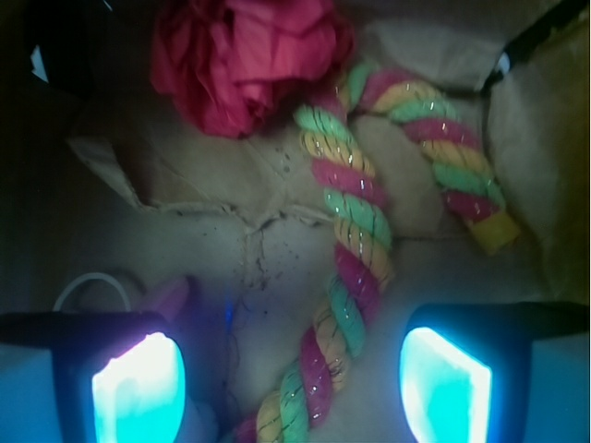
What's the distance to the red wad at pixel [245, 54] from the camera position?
about 81 mm
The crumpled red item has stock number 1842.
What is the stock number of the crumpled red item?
Stock number 1842.
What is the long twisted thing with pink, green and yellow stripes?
It is a colourful twisted rope, bent over near the top like a cane.
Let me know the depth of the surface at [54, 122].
about 110 mm
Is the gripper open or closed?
The gripper is open, with a wide gap between its two fingers.
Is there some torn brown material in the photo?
Yes, there is a torn piece of brown paper or cardboard in view.
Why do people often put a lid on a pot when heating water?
A lid keeps the heat in, so the water boils faster.
